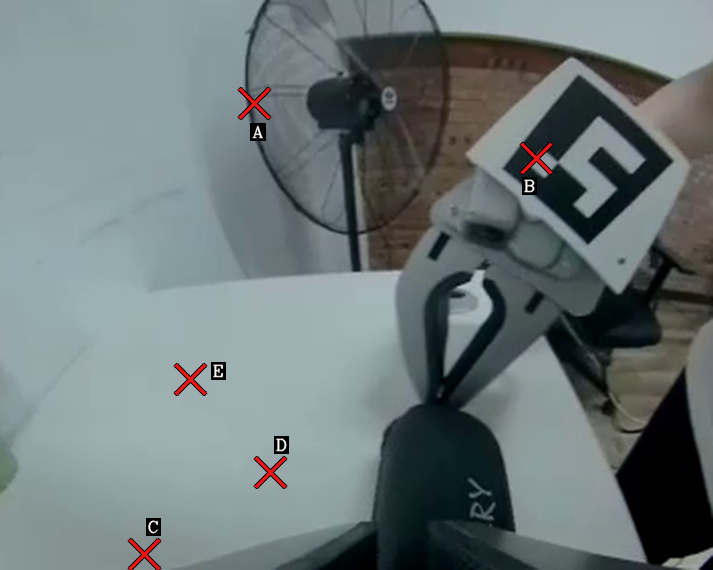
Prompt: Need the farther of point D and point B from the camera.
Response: Point D

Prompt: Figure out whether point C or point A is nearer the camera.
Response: Point C

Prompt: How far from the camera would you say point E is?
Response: 29 cm

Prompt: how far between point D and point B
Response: 24 cm

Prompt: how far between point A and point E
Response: 59 cm

